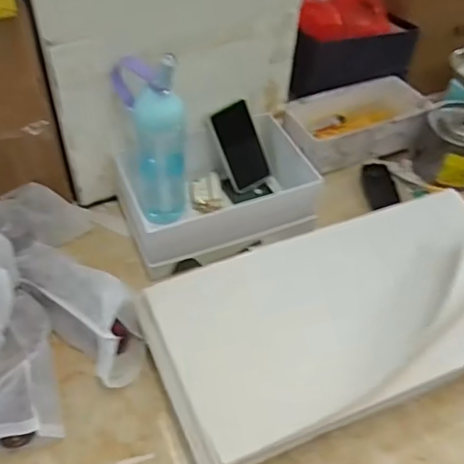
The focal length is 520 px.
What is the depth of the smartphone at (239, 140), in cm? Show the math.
Opposite edges: (225, 107), (254, 187)
Physical size across the line of sight ≈ 15.2 cm
Size in pixels = √((254 − 225)² + (187 − 107)²) = 85 px
Distance = focal length × physical size ÷ size in pixels = 520 × 15.2 ÷ 85 = 93.0 cm
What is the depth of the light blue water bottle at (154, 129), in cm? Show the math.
Opposite edges: (132, 56), (165, 225)
Physical size across the line of sight ≈ 27.7 cm
Size in pixels = √((165 − 132)² + (225 − 56)²) = 172 px
Distance = focal length × physical size ÷ size in pixels = 520 × 27.7 ÷ 172 = 83.7 cm
